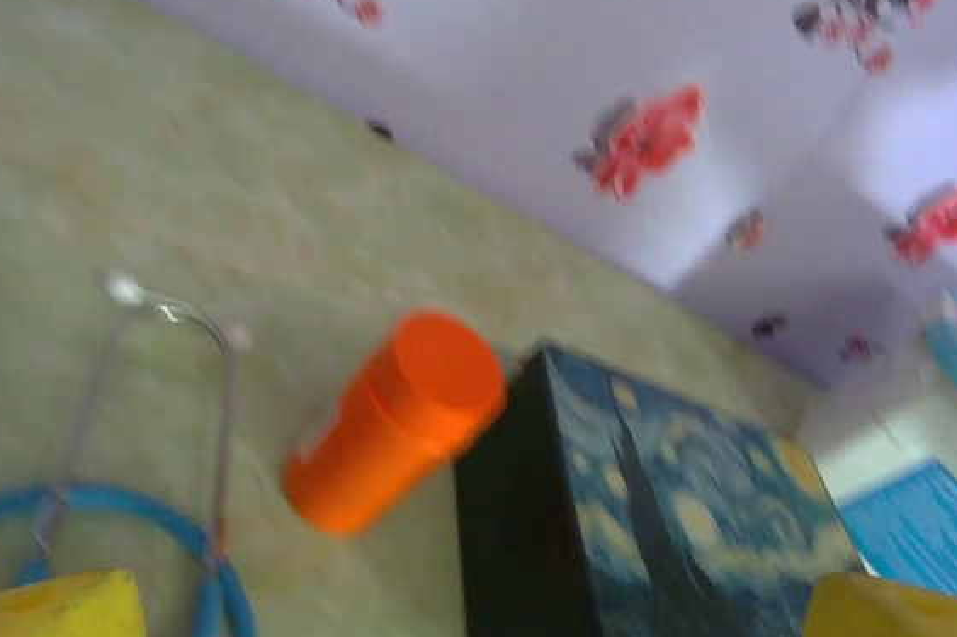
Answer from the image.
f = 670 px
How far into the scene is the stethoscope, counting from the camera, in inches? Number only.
9.8
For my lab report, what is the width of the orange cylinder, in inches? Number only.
1.9
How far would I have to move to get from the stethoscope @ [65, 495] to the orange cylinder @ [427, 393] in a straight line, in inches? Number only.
5.6
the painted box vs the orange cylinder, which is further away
painted box
